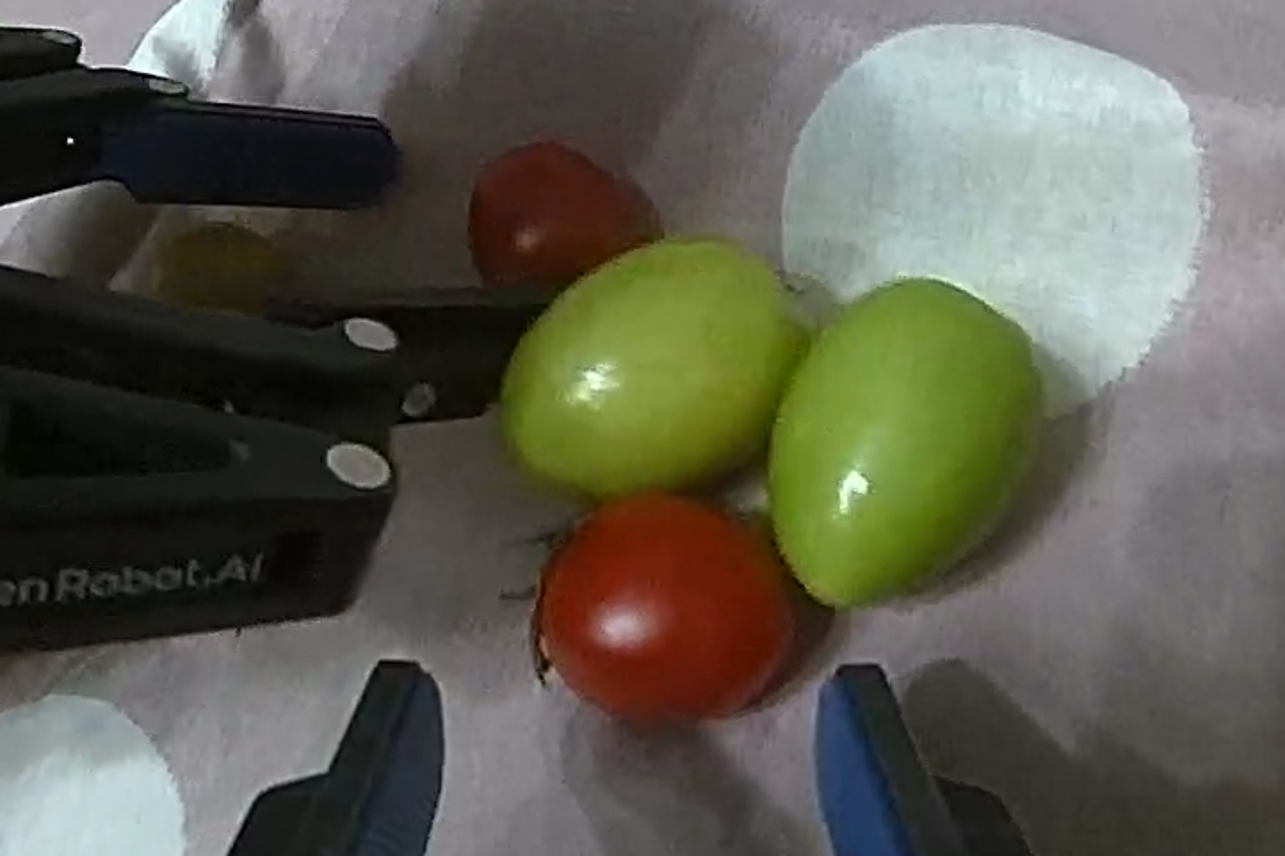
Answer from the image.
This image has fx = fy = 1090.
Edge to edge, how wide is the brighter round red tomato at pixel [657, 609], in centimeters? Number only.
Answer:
3.3
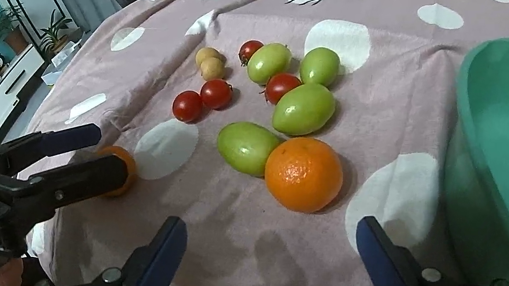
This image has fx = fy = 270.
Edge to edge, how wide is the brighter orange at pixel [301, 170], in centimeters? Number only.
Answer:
4.5
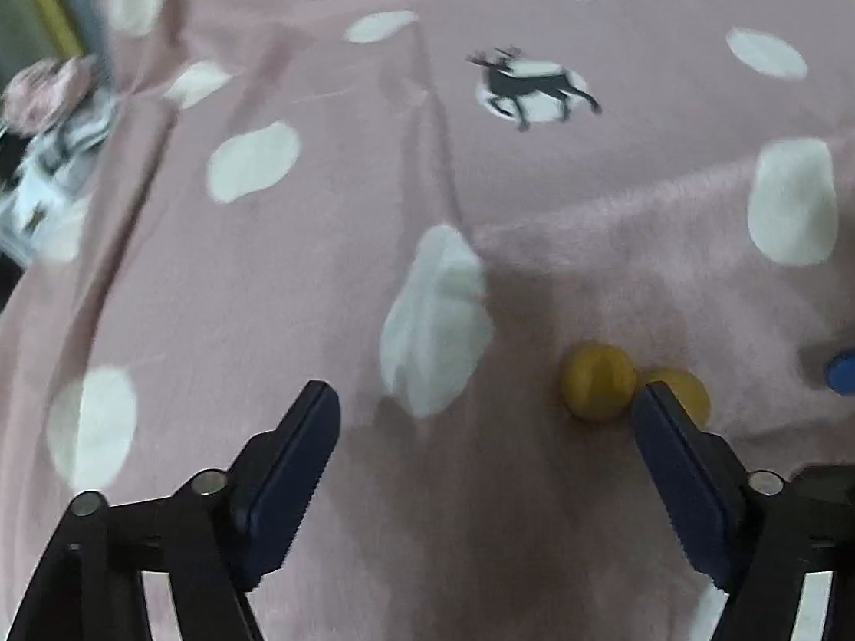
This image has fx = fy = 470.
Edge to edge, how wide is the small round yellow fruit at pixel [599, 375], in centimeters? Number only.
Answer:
2.6
